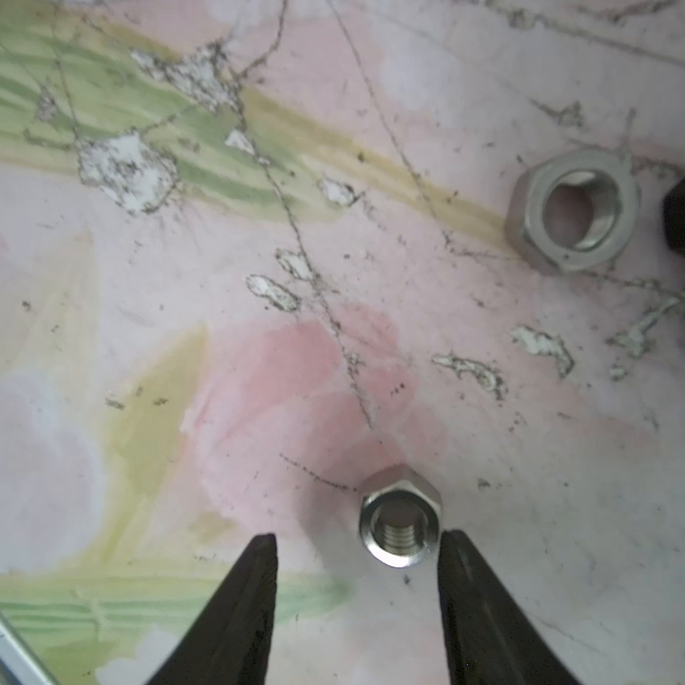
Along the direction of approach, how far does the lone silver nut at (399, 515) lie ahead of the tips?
1.1 cm
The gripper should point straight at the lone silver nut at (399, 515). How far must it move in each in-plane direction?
1.2 cm to the right, 0.1 cm up
